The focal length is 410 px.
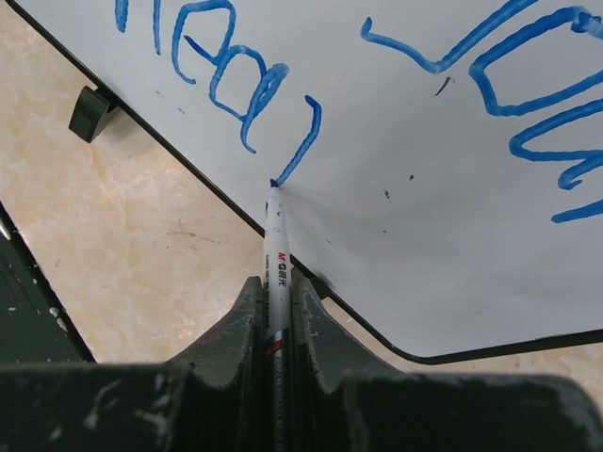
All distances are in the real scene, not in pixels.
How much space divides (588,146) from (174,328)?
0.756 ft

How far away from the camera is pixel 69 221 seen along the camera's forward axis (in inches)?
9.50

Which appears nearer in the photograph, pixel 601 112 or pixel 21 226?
pixel 601 112

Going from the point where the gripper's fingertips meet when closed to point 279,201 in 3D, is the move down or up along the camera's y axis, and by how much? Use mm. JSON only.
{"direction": "up", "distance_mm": 32}

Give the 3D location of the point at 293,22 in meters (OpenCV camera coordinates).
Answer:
(-0.003, -0.064, 0.129)

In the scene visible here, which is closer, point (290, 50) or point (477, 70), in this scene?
point (477, 70)

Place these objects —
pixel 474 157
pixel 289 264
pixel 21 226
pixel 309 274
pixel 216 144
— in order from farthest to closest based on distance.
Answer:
1. pixel 21 226
2. pixel 309 274
3. pixel 216 144
4. pixel 289 264
5. pixel 474 157

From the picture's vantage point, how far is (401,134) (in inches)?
5.36

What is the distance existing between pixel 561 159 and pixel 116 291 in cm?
23.9

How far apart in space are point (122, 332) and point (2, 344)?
77 millimetres

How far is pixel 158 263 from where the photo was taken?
0.25 metres

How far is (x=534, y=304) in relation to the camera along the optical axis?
154mm

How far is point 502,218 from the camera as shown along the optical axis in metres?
0.14

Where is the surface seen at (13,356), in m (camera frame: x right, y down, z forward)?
(-0.184, 0.083, 0.253)

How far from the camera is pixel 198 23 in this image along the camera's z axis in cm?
14.7

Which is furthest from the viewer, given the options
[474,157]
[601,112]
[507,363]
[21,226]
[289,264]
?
[507,363]

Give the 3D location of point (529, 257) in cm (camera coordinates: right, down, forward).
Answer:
(7.9, 1.1, 14.2)

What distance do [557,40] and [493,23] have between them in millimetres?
15

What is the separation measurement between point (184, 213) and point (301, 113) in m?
0.12

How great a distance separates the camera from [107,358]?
25.8cm

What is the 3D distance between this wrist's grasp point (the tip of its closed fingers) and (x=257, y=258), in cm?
10.1

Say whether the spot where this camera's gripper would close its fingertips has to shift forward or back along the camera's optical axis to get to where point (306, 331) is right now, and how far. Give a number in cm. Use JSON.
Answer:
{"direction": "back", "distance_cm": 5.9}

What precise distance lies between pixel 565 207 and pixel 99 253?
238 mm

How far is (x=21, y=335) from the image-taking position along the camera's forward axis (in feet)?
0.82

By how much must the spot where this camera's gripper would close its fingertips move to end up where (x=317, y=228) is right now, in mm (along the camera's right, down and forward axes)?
(14, -20, 42)

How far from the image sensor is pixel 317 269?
0.704 feet
